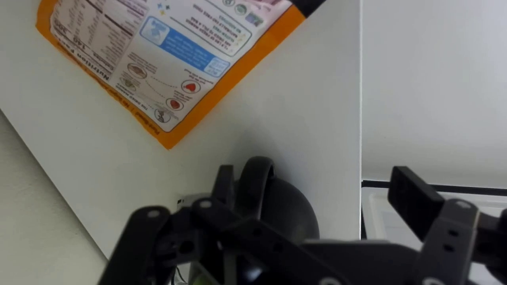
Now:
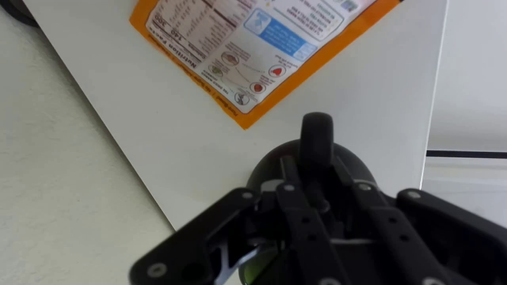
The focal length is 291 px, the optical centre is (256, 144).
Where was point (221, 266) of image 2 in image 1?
on the gripper
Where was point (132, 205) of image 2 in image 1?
[53, 229]
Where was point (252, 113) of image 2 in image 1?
[174, 132]
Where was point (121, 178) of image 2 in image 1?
[40, 199]
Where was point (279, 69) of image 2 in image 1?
[192, 85]
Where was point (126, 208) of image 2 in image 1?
[45, 233]
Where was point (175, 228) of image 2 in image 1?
[108, 257]
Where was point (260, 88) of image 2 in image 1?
[177, 105]
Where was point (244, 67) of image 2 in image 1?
[154, 80]
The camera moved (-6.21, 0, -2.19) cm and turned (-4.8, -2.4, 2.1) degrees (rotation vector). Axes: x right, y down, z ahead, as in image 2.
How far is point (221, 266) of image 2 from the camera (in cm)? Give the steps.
Same point in image 1: it moves with the camera, so can't triangulate
Depth ≈ 10.1 cm
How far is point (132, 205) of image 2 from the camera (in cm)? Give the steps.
Same point in image 1: (53, 229)
Lens distortion: small
With the camera's turn undone = (53, 229) rotated by (4.8, 2.4, -2.1) degrees = (77, 208)
Shift in x = 77 - 132 = -55 px
Pixels from centre = 77 - 256 = -179 px
Depth = (focal length × move right - pixels from centre × move ahead) / shift = (291 × (-6.21) - (-179) × (-2.19)) / (-55) = (-1807.11 - 392.01) / (-55) = -2199.12 / (-55) = 40.0 cm
